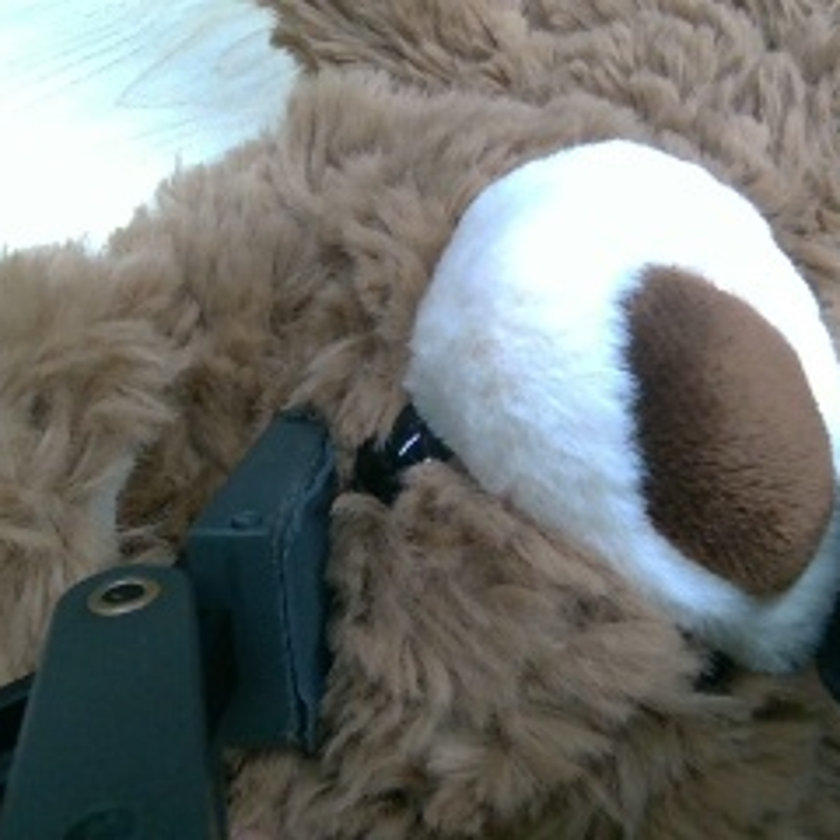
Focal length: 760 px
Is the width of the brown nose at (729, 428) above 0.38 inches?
Yep.

